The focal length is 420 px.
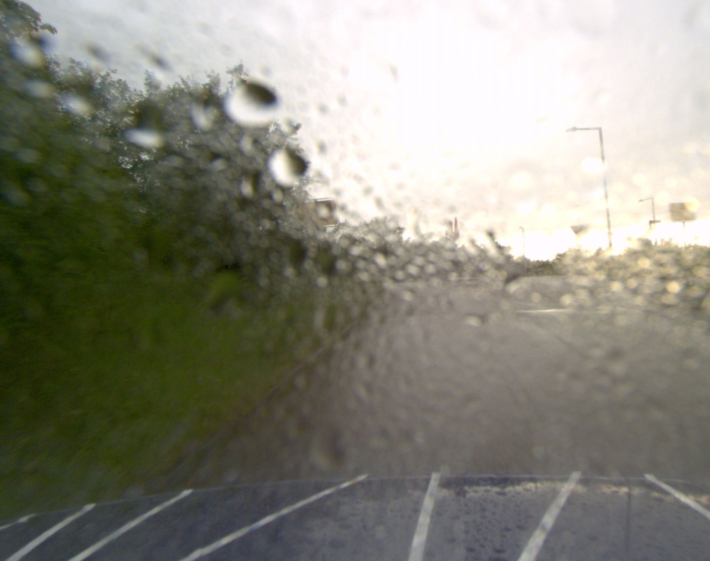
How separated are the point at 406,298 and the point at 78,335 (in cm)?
1407

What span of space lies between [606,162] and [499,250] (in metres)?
52.2

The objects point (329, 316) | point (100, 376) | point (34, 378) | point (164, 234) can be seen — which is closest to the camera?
point (34, 378)

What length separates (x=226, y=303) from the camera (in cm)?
1299

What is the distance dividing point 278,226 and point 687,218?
13667mm

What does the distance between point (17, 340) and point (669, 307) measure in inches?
460

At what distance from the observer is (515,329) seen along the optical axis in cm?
855

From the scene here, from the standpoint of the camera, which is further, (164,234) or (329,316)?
(329,316)

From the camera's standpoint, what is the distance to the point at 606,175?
20.0 metres

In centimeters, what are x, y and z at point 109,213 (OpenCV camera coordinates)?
(-206, -60, 413)

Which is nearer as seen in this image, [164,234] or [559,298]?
[164,234]

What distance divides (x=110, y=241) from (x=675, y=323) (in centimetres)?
997

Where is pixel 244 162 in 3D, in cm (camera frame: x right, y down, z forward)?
(-288, -327, 1223)

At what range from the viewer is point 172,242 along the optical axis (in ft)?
21.9

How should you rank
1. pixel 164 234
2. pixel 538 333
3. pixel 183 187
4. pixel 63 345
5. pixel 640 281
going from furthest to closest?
pixel 640 281
pixel 183 187
pixel 538 333
pixel 164 234
pixel 63 345

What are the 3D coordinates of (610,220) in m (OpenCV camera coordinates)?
(13.84, -3.25, 20.02)

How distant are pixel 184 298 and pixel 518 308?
9.49 metres

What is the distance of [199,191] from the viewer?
37.5 ft

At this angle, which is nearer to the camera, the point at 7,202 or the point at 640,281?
the point at 7,202

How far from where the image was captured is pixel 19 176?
129 inches

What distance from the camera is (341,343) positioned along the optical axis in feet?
25.0

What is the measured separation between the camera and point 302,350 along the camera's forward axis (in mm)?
6812

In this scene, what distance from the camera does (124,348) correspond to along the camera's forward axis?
6.21 meters
